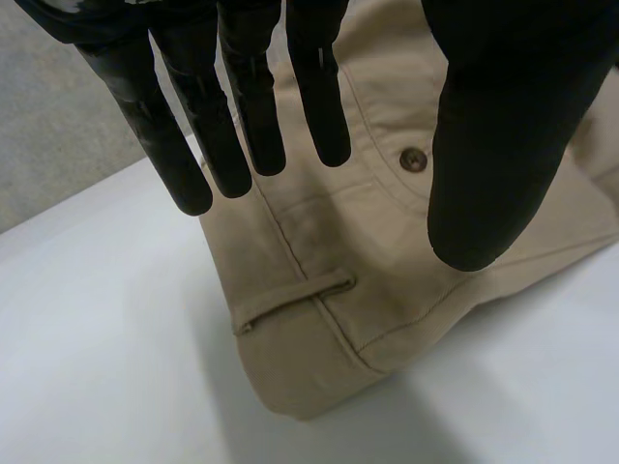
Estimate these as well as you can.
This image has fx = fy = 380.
What depth would a depth sensor at the camera report for the surface at (x=44, y=87)? (Unit: cm) 51.5 cm
Is the surface at (x=63, y=60) more distant from the camera than 30 cm? (Y/N) Y
How far does the camera sit from the surface at (x=54, y=222)? (Unit: cm) 51.6 cm
Depth to the surface at (x=32, y=219), please. (Unit: cm) 55.2 cm
Distance of the surface at (x=63, y=60) relative to the surface at (x=44, y=87)? (Unit: cm) 4.6 cm
How far off is the surface at (x=84, y=221) from whoever took this picture? (Unit: cm) 48.8 cm
Find the depth of the surface at (x=60, y=72). (Unit: cm) 51.5 cm
